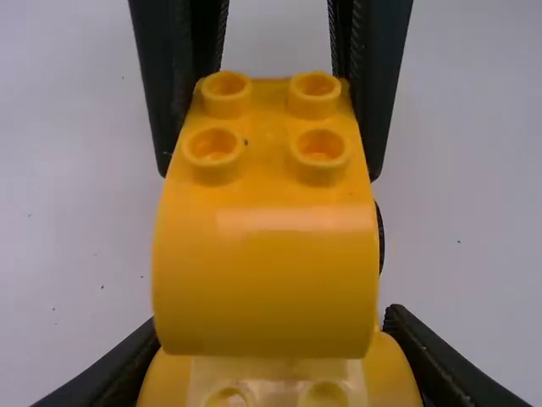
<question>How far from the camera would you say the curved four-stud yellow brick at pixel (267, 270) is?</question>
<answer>4.6 cm</answer>
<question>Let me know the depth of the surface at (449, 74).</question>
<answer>17.8 cm</answer>
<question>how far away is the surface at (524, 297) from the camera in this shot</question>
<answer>10.7 cm</answer>
